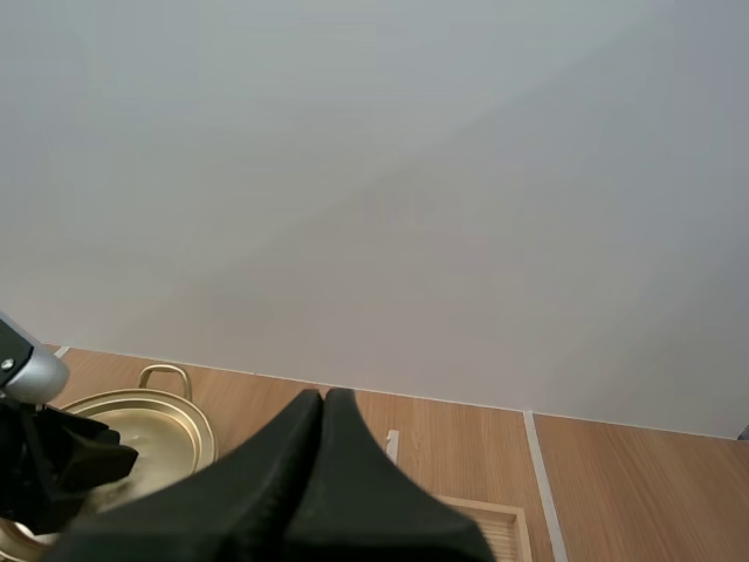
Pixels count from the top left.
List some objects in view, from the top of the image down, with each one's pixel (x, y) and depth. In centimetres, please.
- gold metal pot: [172, 438], 41.5 cm
- wooden tray: [504, 529], 42.0 cm

